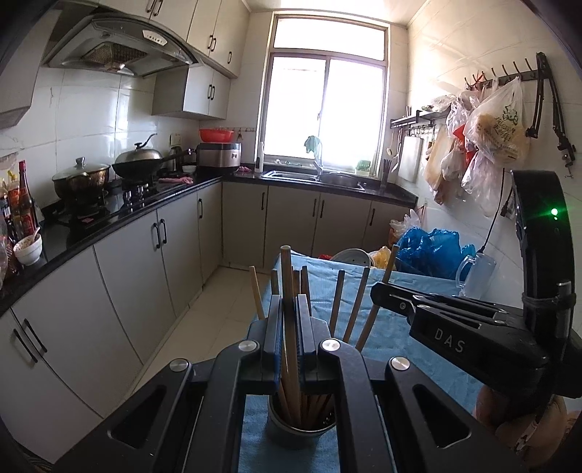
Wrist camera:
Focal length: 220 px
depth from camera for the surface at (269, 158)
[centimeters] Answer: Estimated at 206.8cm.
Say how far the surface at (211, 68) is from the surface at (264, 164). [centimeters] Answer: The distance is about 103.9cm.
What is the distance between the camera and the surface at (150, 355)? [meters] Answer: 0.900m from the camera.
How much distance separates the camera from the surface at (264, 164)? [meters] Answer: Roughly 1.993m.
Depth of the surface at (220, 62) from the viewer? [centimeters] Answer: It's about 125.9cm away.
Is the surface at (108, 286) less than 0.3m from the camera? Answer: no
